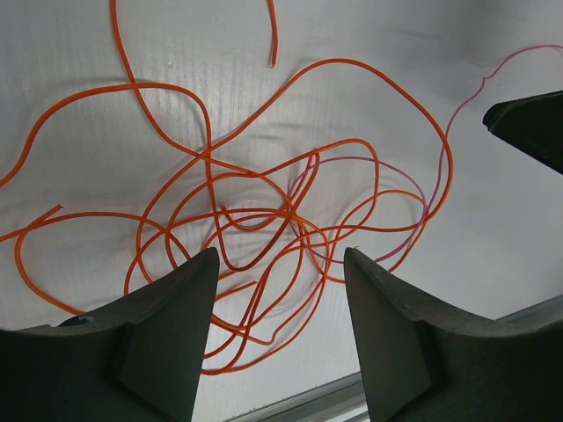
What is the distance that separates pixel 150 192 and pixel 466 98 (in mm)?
210

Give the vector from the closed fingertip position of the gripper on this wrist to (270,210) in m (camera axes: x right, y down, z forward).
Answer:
(0.002, -0.023, 0.035)

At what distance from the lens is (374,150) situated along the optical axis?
20.6cm

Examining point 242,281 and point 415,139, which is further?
point 415,139

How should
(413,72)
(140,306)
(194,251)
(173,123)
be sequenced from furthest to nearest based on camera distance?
(413,72) → (194,251) → (173,123) → (140,306)

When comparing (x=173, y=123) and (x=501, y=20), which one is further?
(x=501, y=20)

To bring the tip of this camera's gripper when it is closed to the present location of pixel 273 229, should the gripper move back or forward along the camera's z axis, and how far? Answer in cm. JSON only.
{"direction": "forward", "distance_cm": 4.4}

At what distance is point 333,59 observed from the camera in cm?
17.6

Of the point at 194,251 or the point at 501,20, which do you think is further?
the point at 501,20

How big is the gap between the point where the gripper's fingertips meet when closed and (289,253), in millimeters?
57

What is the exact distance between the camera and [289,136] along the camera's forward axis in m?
0.18

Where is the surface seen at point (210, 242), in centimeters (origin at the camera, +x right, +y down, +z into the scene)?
(-3.0, 1.0, 17.9)

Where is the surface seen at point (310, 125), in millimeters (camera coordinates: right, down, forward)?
(21, -51, 182)

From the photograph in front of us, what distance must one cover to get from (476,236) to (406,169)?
112 mm

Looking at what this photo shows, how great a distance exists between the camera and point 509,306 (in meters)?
0.35

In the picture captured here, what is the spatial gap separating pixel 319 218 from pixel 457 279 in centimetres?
16.7

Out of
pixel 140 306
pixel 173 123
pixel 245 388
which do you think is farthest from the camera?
pixel 245 388

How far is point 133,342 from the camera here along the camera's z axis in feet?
0.22

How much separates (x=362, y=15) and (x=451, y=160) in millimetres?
120

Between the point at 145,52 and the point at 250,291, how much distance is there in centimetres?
13.1

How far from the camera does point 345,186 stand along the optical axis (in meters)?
0.21

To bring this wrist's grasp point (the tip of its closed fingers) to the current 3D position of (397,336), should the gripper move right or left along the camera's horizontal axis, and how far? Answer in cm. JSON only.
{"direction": "right", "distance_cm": 3.2}

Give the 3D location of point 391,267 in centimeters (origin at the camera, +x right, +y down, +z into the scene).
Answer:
(8.8, 3.3, 24.8)

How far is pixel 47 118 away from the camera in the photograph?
0.13 meters

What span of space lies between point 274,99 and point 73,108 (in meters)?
0.09

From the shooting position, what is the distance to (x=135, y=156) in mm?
150

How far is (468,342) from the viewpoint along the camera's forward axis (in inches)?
1.91
